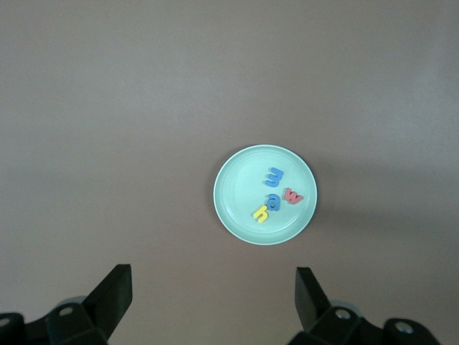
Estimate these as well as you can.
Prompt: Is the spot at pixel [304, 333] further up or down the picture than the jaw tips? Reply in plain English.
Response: The spot at pixel [304, 333] is further down in the picture.

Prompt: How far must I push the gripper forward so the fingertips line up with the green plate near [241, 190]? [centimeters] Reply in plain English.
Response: The approach-axis offset between the TCP and the green plate near [241, 190] is 40.0 centimeters.

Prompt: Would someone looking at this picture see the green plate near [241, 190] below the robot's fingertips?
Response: No.

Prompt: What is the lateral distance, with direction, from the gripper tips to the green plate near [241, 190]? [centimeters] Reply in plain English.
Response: The horizontal offset in the image from the tool tip to the green plate near [241, 190] is 2.9 centimeters to the right.

